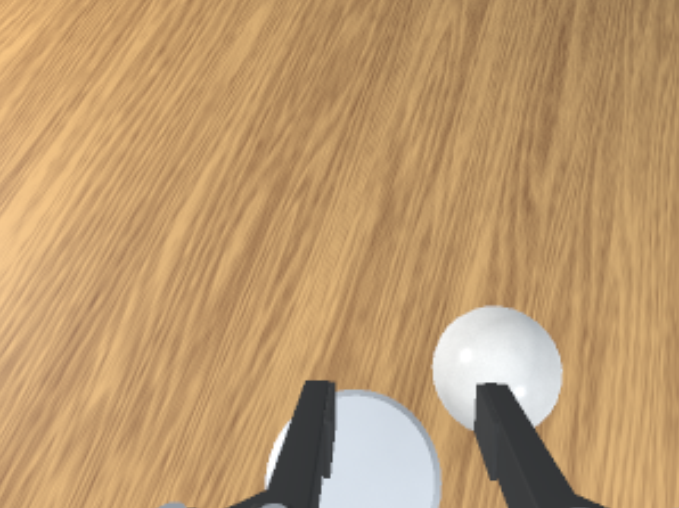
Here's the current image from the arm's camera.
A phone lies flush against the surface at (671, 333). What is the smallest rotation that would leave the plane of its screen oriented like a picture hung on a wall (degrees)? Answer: 90 degrees
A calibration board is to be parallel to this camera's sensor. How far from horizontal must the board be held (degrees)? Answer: 26 degrees
